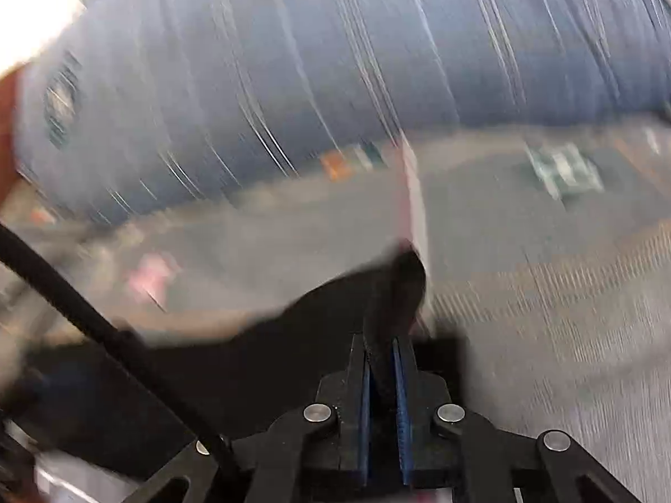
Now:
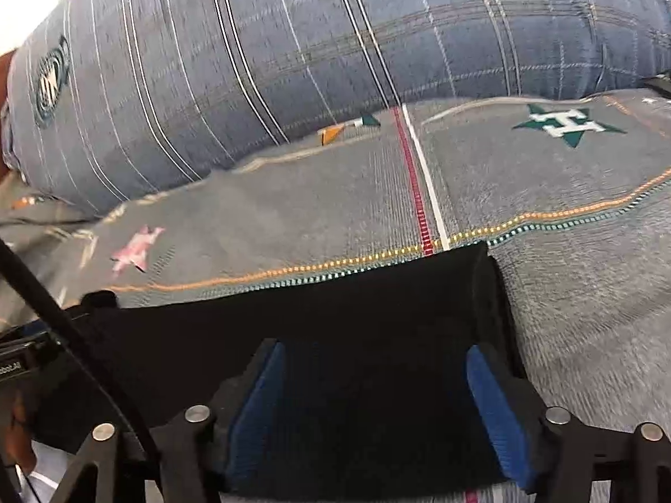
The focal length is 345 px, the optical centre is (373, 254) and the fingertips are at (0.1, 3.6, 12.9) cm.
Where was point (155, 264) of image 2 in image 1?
[173, 302]
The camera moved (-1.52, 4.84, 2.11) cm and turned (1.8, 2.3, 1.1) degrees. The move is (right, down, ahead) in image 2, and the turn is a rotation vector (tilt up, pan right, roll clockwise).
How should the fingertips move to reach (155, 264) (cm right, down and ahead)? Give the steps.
In image 1: (173, 302)
Lens distortion: too large to triangulate
Estimated depth ≈ 28.7 cm
Right of the camera ≈ -21.1 cm
Down from the camera ≈ 0.9 cm
Offset = (right, down, depth) − fingertips = (-21.1, 0.9, 28.7) − (0.1, 3.6, 12.9) = (-21.2, -2.7, 15.8) cm
Between the fingers? no
